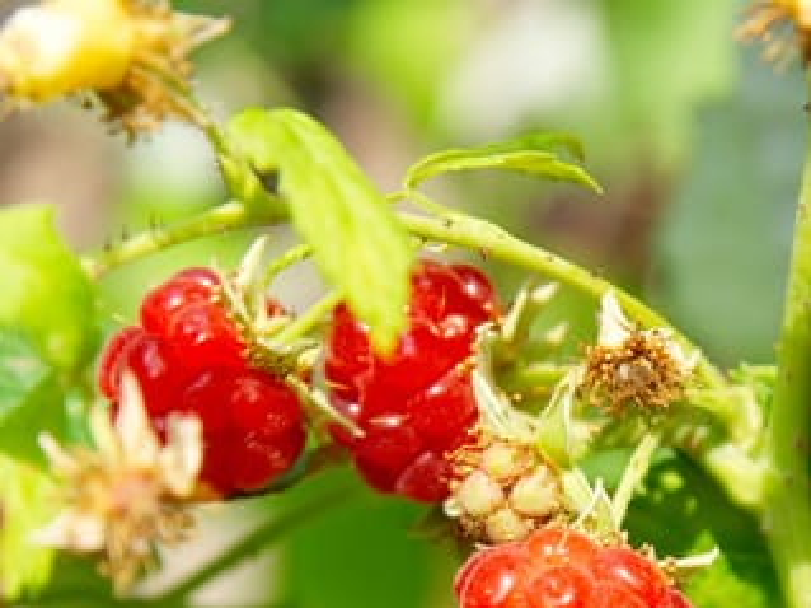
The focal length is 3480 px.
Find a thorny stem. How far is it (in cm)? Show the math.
Pixel: (641, 314)
Endpoints: (413, 194), (758, 469)
Size in pixels = sqrt((758 - 413)**2 + (469 - 194)**2) = 441 px
Actual size ~ 3.2 cm
Distance = focal length * actual size / size in pixels = 3480 * 3.2 / 441 = 25.3 cm
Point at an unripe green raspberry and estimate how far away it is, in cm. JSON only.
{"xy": [504, 492], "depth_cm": 24.6}
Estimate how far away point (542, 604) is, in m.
0.238
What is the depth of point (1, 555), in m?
0.249
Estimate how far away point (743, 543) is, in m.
0.270
